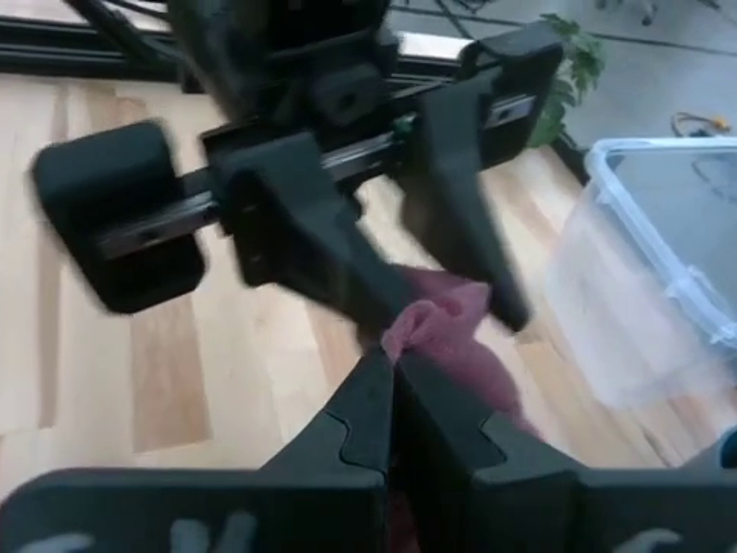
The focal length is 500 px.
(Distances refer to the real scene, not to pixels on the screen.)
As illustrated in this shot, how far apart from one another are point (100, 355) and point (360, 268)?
0.859 feet

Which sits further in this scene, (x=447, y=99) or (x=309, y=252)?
(x=447, y=99)

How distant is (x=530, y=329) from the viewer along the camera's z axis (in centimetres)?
45.9

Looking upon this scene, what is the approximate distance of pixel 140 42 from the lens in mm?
506

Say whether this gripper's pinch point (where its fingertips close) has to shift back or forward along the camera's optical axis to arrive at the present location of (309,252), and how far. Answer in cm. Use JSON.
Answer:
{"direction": "forward", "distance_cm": 4.0}

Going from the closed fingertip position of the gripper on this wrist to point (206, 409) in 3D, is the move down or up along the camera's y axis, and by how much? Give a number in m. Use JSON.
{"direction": "down", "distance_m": 0.069}

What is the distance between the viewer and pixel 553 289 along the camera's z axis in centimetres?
47.8

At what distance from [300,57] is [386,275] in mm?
82

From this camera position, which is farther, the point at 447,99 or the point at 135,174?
the point at 447,99

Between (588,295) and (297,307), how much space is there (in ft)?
0.792

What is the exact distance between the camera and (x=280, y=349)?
0.371m

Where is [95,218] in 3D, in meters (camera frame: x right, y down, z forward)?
(-0.081, -0.017, 0.143)

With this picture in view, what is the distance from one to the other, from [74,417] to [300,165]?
0.810 feet

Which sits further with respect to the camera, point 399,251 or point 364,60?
point 399,251

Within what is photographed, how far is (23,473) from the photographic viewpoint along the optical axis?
10.69 inches

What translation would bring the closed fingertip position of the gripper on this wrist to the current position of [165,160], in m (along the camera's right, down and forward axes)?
(-0.065, -0.053, 0.034)

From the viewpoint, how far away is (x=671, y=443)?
0.422m

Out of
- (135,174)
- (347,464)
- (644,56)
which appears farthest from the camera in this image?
(644,56)

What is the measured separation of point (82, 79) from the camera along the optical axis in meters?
0.497

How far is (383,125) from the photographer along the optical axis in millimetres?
184

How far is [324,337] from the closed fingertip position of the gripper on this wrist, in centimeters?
28.4

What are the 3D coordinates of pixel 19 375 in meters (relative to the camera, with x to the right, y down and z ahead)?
(-0.221, 0.063, 0.303)

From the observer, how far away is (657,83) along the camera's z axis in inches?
129.40

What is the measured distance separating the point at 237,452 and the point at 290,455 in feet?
0.919

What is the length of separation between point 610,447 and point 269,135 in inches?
14.71

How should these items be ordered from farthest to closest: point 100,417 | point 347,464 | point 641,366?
1. point 641,366
2. point 100,417
3. point 347,464

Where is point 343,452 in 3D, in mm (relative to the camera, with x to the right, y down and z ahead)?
(-3, 22, 62)
